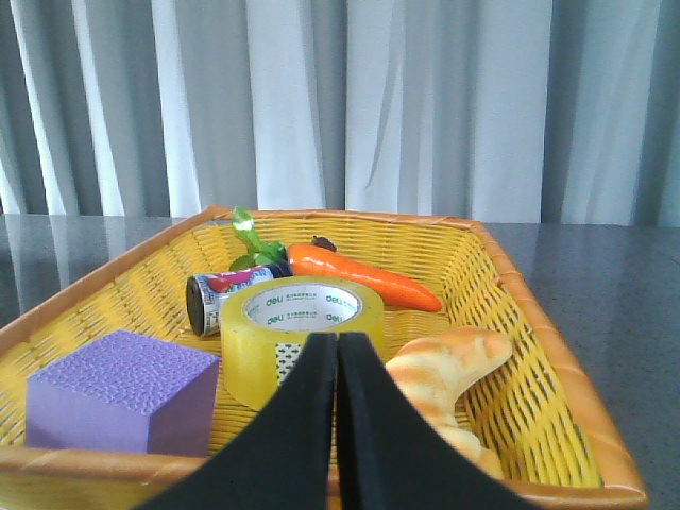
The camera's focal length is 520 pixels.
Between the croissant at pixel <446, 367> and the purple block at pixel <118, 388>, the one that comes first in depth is the purple block.
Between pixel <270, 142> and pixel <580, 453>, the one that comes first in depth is pixel <580, 453>.
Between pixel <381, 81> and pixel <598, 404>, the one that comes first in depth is pixel <598, 404>.
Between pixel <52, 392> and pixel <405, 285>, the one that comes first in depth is pixel <52, 392>.
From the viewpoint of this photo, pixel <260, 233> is 54.1 centimetres away.
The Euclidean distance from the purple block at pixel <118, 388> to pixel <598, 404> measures 20.2 centimetres.
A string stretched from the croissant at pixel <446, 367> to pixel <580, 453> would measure 8.9 centimetres.
